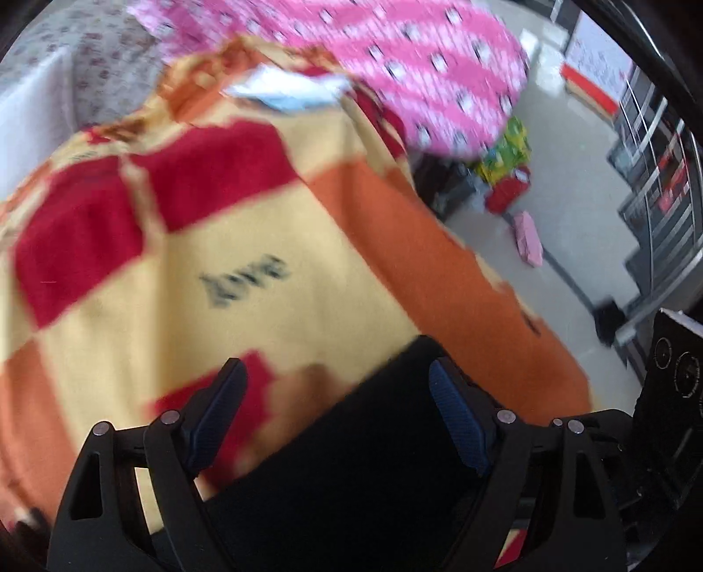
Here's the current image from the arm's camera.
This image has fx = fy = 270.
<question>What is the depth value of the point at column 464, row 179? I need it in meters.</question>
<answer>1.047</answer>
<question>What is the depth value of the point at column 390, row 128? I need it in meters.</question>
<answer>0.370</answer>
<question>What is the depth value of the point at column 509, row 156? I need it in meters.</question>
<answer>1.011</answer>
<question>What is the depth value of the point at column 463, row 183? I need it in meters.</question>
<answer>1.037</answer>
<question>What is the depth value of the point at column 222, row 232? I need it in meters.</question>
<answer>0.181</answer>
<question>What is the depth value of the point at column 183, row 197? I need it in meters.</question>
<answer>0.167</answer>
